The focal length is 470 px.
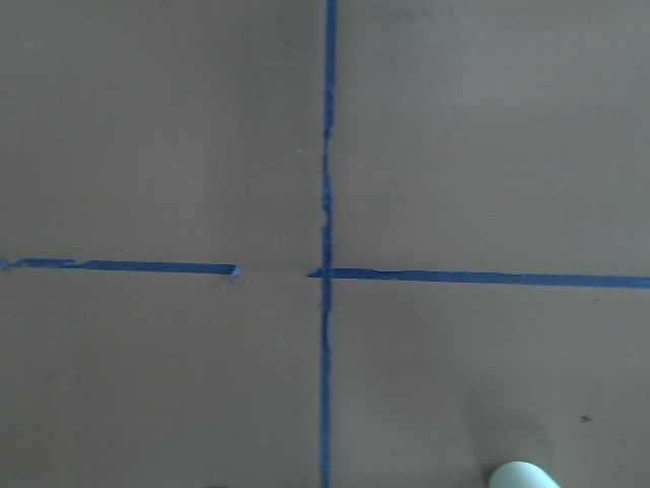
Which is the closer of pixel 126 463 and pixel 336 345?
pixel 336 345

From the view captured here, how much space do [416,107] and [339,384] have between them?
0.902ft

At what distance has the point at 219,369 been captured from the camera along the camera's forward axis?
476mm

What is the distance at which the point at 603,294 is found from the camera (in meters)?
0.416

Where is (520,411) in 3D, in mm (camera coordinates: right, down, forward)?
(177, 154, 429)

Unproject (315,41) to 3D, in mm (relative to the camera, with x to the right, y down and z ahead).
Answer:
(-11, -195, 455)

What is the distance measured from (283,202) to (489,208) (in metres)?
0.194

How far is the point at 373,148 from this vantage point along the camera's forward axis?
44.8 centimetres

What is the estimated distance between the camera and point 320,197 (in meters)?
0.457

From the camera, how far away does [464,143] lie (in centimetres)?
43.4

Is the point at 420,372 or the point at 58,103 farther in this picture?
the point at 58,103

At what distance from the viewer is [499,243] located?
43.0 cm

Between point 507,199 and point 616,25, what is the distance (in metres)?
0.178

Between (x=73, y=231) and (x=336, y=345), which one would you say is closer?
(x=336, y=345)

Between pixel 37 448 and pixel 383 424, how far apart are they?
380mm

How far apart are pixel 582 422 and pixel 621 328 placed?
0.091 metres

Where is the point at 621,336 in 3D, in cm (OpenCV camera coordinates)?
(26.1, 8.3, 41.4)

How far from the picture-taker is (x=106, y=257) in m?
0.495

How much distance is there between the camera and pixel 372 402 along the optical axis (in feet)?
1.480

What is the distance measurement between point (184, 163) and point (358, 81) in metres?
0.192

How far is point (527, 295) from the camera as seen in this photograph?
42.7 cm
